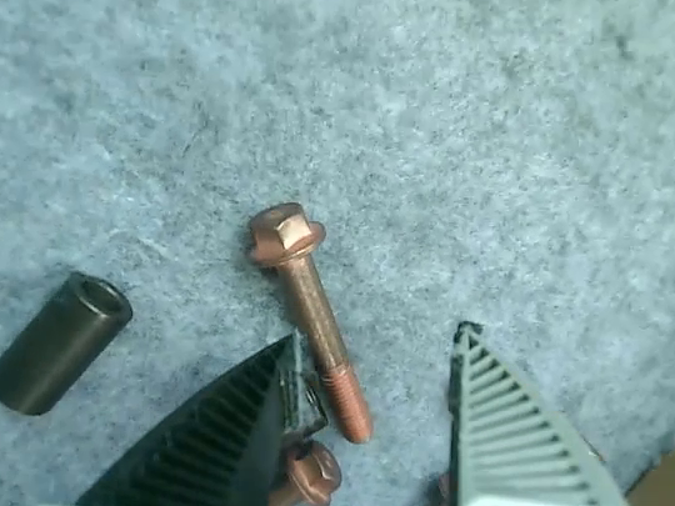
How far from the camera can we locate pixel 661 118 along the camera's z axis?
0.165 meters

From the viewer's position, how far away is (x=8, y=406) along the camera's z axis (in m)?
0.132

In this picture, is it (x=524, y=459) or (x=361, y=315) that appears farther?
(x=361, y=315)

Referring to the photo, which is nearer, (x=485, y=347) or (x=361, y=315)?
(x=485, y=347)

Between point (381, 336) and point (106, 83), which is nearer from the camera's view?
point (106, 83)

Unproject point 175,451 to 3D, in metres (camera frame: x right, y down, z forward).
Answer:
(-0.026, 0.032, 0.089)

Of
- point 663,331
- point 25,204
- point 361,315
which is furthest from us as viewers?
point 663,331

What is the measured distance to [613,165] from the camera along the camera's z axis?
16.5cm

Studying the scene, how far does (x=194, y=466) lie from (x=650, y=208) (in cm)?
15.0

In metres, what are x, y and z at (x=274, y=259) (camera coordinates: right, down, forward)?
(-0.015, 0.002, 0.137)

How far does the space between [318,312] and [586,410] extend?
10.1 centimetres

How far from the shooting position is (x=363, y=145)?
149mm

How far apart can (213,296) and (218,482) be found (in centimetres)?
7.1

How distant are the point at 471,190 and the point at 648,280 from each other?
0.220 feet

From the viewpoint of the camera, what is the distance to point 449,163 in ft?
0.507

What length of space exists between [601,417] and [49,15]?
195mm

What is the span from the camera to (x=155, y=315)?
148mm

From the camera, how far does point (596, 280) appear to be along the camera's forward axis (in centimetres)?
17.3

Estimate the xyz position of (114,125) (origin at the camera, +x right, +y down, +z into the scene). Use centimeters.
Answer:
(-5.3, -3.1, 13.5)

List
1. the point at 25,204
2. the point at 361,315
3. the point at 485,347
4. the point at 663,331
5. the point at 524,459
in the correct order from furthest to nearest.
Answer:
the point at 663,331 > the point at 361,315 > the point at 25,204 > the point at 485,347 > the point at 524,459

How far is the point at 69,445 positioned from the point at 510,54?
0.159 metres

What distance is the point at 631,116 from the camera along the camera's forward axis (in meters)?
0.163

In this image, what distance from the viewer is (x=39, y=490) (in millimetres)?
153
